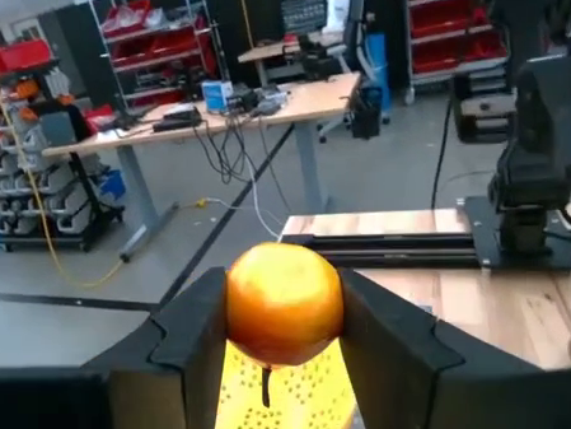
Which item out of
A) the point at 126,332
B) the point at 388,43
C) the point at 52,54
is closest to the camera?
the point at 126,332

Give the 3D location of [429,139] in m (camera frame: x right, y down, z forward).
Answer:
(1.110, -0.585, 3.343)

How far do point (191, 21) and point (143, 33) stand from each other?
1.843 feet

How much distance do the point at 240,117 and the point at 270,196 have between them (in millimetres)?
1044

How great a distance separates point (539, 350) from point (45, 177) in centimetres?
274.4

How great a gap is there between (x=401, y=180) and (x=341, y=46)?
4.114 feet

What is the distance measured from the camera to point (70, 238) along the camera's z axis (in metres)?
2.71

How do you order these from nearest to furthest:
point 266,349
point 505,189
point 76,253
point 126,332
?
point 266,349 → point 505,189 → point 126,332 → point 76,253

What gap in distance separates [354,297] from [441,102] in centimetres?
440.6

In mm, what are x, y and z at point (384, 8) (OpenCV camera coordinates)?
(926, -1951, 4010)

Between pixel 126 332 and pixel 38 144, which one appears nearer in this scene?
pixel 126 332

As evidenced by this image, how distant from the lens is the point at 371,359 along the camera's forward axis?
0.271 feet

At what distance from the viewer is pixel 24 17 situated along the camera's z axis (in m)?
4.81

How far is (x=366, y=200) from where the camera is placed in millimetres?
2677

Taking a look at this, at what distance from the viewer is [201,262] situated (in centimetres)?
240.0

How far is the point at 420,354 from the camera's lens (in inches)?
2.57

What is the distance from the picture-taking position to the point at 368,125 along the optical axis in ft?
6.62

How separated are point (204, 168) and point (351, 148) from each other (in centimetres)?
130.8

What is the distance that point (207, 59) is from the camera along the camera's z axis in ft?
14.69

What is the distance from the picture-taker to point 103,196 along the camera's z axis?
300.7 cm

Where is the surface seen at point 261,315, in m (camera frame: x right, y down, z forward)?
(-0.005, 0.021, 0.087)

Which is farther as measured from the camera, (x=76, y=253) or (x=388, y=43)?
(x=388, y=43)

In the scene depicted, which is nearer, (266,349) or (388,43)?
(266,349)
